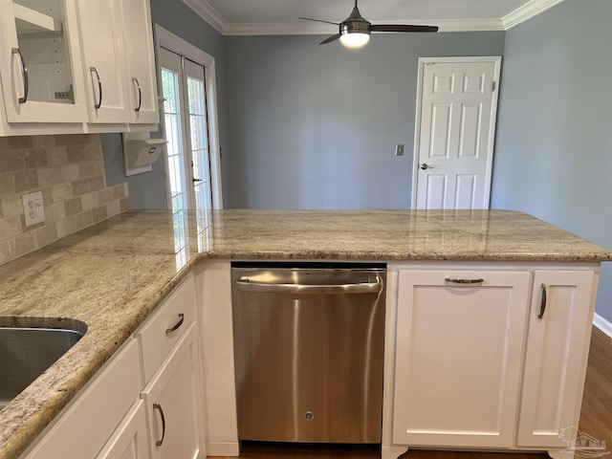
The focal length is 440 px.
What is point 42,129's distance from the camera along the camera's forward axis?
121cm

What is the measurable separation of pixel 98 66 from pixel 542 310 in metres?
1.77

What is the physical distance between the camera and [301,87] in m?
4.80

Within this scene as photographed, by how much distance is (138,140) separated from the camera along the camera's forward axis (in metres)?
2.39

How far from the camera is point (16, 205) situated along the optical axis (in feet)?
4.95

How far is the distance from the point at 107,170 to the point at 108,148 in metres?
0.11

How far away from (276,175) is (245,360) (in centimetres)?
348

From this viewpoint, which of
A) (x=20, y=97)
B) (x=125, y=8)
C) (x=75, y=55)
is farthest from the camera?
(x=125, y=8)

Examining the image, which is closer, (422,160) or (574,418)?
(574,418)

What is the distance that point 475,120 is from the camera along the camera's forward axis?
15.8ft

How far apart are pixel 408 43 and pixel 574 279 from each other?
3.77 metres

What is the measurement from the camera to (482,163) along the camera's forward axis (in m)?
4.92

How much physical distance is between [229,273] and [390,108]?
3.71 meters

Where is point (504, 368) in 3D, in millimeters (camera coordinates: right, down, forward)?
(756, 530, 1677)

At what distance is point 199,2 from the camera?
3.59m

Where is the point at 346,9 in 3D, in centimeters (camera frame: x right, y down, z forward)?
(37, -201, 402)

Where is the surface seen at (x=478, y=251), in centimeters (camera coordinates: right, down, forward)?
(61, 8, 156)

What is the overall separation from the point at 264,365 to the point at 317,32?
391 cm

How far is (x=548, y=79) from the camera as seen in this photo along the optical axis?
3.71 metres

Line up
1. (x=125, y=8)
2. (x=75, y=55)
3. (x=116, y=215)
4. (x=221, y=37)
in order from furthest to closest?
(x=221, y=37) → (x=116, y=215) → (x=125, y=8) → (x=75, y=55)

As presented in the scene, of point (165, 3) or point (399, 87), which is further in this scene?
point (399, 87)

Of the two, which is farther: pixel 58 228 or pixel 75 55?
pixel 58 228

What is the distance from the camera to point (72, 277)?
132 centimetres
